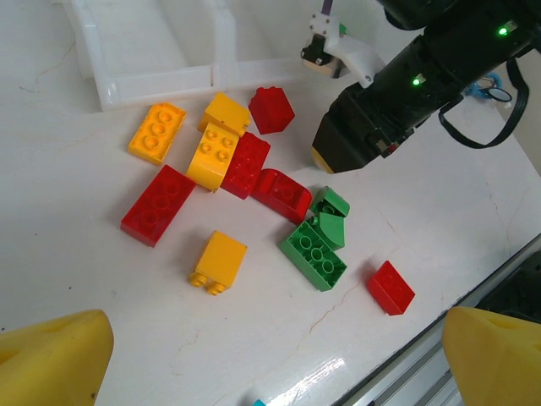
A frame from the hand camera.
**Question:** Can you tell me whether the yellow brick at pixel (211, 161) or the yellow lego at pixel (221, 261) is farther from the gripper's fingertips?
**Answer:** the yellow brick

**Question:** Would you say the claw sits to the left of the red lego at pixel (161, 202)? True or false?
**Answer:** false

